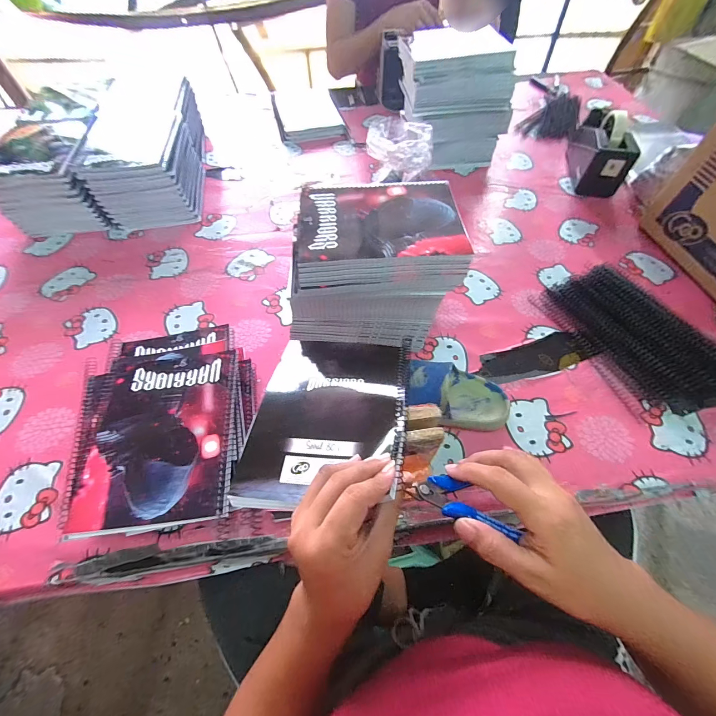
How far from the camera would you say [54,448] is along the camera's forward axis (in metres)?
0.43

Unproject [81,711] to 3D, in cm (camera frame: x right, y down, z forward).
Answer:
(-80.4, 102.7, 95.0)

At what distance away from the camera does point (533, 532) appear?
22.4cm

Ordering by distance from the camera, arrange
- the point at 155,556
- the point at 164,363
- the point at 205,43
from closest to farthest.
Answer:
1. the point at 155,556
2. the point at 164,363
3. the point at 205,43

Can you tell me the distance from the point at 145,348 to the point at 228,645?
1.370 feet

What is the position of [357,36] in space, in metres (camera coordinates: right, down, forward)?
(-0.001, -0.935, 0.950)

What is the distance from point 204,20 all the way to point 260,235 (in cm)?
129.0

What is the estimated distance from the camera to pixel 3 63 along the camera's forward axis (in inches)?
41.58

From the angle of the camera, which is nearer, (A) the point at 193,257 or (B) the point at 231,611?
(B) the point at 231,611

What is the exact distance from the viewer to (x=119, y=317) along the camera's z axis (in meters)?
0.54

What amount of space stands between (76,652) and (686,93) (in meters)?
3.01

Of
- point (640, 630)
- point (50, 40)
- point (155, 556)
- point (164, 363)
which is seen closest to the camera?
point (640, 630)

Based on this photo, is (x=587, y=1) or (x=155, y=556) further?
(x=587, y=1)

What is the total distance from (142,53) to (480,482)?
6.154 ft

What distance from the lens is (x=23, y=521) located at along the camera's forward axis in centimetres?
37.8

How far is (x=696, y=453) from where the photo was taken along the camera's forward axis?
0.41m

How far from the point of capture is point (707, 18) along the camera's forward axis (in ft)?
4.51

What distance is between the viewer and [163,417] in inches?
15.02

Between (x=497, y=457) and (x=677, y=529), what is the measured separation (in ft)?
4.45

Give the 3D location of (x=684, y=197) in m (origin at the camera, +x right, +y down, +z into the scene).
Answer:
(0.556, -0.273, 0.556)

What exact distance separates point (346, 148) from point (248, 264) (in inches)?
17.86

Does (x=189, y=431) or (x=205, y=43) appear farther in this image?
(x=205, y=43)

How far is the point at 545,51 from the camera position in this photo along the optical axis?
1513 mm
